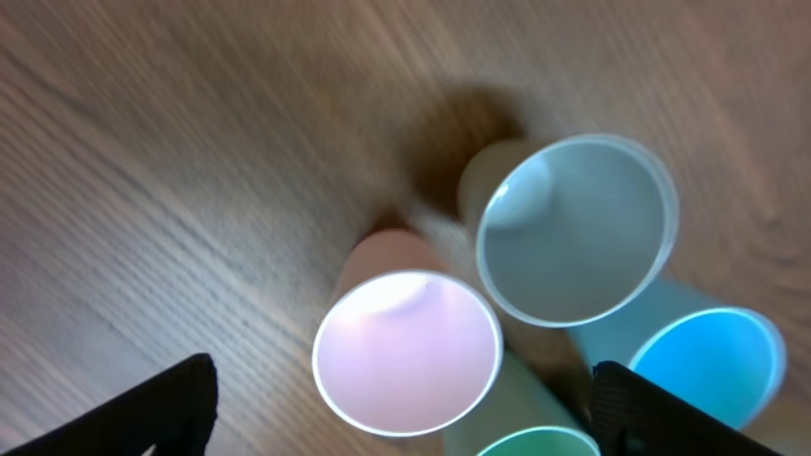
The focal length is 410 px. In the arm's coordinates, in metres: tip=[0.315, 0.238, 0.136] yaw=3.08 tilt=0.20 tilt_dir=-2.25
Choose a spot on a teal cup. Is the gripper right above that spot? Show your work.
Teal cup: at (520, 423)
Spot straight below the gripper: (384, 260)
Offset right in the image ≈ 0.060 m
Offset up in the image ≈ -0.078 m
Image right, in the arm's axes = (cos(yaw), sin(yaw)) = (cos(3.08), sin(3.08)) = (-0.998, 0.062)
Image up, in the arm's axes = (-sin(yaw), cos(yaw)) = (-0.062, -0.998)
Move = offset right · image right + offset up · image up = 0.060 · (-0.998, 0.062) + (-0.078) · (-0.062, -0.998) = (-0.055, 0.082) m
New position = tip + move = (0.315, 0.238) + (-0.055, 0.082) = (0.260, 0.320) m
Distance to move = √((-0.055)² + 0.082²) = 0.099 m
Lined up (within 0.02 m)? 0.099 ≥ 0.02, so no
